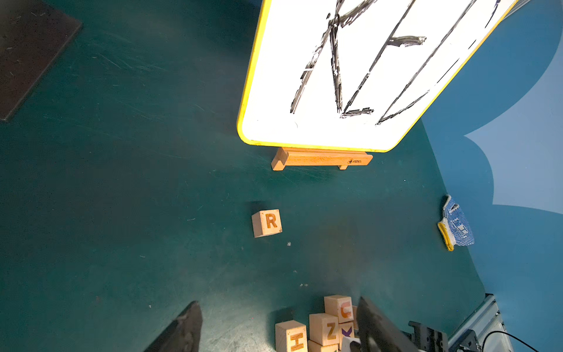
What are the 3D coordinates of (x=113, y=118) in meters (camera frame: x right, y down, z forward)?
(-0.188, -0.075, 0.225)

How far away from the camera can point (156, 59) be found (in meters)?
0.27

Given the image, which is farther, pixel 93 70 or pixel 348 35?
pixel 93 70

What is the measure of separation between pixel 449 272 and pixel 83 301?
27.32 inches

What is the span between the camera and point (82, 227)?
0.624 feet

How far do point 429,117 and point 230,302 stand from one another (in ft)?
2.48

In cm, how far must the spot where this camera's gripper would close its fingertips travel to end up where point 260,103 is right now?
18.1

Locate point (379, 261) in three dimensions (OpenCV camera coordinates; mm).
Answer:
(197, 133, 382)

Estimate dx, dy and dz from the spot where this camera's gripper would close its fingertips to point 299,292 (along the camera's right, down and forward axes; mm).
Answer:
(30, 89, 188)

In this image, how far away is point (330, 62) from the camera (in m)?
0.21

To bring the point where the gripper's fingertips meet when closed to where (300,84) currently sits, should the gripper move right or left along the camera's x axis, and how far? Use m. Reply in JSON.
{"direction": "right", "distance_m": 0.025}

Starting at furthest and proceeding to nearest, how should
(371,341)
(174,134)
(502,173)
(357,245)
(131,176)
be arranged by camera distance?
1. (502,173)
2. (357,245)
3. (174,134)
4. (131,176)
5. (371,341)

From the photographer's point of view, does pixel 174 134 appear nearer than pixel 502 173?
Yes

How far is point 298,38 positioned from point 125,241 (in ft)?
0.83

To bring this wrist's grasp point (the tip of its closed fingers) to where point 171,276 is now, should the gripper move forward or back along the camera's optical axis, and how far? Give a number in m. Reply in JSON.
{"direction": "forward", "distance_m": 0.119}

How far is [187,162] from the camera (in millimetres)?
252

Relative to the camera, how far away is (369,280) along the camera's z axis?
355mm

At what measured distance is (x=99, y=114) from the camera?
0.719 ft

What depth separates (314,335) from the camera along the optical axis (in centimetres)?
26.3

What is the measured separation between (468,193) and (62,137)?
0.87 metres

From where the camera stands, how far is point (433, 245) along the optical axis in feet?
1.61

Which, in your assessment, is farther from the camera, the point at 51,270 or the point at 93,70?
the point at 93,70

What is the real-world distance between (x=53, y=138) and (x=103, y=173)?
0.05 metres

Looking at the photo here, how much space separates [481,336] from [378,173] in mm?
463

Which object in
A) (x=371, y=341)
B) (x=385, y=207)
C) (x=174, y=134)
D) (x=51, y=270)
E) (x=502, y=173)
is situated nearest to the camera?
(x=371, y=341)

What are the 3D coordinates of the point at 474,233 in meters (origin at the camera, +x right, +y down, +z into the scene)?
(0.580, 0.123, 0.581)

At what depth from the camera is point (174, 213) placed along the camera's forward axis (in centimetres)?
23.1
